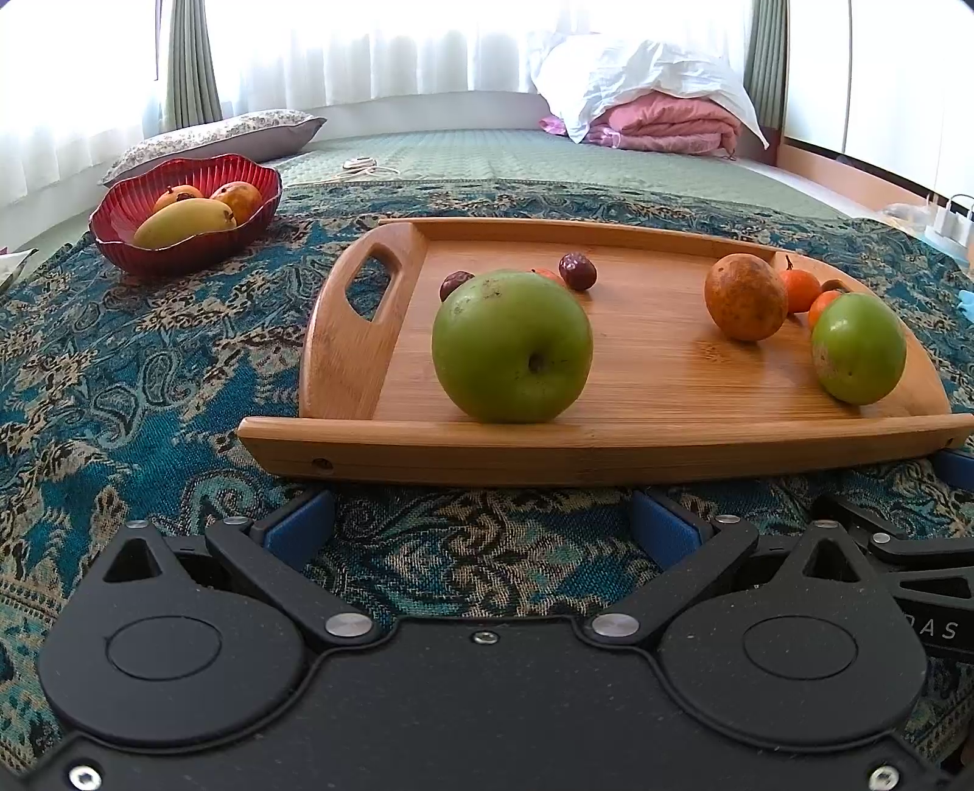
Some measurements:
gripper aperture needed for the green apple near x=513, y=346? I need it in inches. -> Around 2.2 inches.
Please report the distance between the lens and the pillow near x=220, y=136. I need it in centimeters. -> Around 95.7 centimeters.
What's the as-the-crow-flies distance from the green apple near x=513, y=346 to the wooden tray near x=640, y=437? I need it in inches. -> Around 2.0 inches.
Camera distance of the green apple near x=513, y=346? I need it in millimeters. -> Around 142 millimeters.
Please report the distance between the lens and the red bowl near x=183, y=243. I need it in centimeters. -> Around 31.5 centimeters.
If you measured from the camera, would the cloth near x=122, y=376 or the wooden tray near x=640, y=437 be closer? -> The wooden tray.
